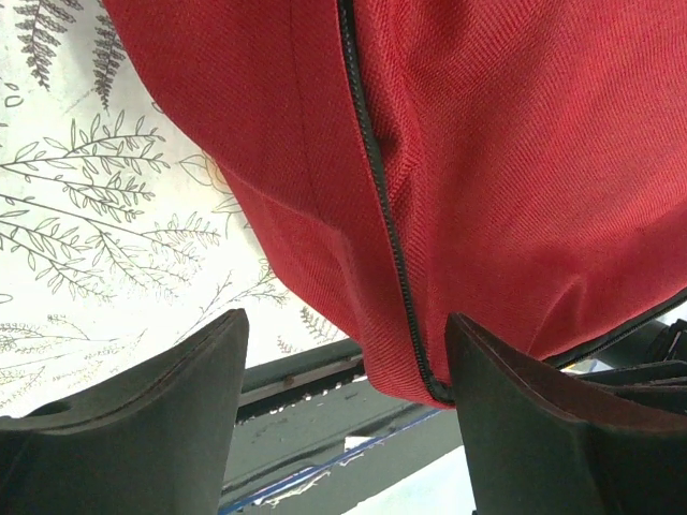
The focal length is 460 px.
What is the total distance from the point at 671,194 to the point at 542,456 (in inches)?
7.03

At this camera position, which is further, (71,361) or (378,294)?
(71,361)

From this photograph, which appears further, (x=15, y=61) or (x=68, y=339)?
(x=68, y=339)

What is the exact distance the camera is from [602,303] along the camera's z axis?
210mm

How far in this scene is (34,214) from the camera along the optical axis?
0.531ft

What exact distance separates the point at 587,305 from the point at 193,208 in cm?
18.1

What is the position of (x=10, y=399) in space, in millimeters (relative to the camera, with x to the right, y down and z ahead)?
(-130, 55, 180)

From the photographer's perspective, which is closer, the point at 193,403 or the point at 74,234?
the point at 193,403

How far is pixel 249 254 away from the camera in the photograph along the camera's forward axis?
21.7 cm

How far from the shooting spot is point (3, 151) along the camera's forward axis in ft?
0.493

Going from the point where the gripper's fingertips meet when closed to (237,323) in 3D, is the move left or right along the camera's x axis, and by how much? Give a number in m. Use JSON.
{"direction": "left", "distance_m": 0.033}

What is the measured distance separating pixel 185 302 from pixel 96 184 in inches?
2.48

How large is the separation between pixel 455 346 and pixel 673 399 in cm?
7.5

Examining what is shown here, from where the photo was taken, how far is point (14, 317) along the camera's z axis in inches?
6.70

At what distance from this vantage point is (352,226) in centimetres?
12.8

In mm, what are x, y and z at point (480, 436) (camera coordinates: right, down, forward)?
(33, 43, 110)

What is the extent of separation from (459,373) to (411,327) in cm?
2.1

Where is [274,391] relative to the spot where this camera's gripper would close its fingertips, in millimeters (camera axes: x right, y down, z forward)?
(-41, 55, 111)

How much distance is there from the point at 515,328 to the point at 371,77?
5.07 inches

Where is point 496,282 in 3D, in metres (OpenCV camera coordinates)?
(0.061, 0.010, 0.183)

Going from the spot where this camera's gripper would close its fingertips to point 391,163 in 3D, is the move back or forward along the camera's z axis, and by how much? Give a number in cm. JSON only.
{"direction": "back", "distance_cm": 3.0}

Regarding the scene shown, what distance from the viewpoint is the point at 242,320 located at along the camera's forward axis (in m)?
0.141

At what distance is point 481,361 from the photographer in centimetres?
10.8

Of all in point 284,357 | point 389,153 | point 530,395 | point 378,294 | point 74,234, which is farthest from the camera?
point 284,357

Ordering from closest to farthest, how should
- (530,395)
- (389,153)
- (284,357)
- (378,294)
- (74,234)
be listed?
(530,395), (389,153), (378,294), (74,234), (284,357)

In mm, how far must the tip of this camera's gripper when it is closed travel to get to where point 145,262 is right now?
94

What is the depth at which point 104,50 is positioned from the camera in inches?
6.14
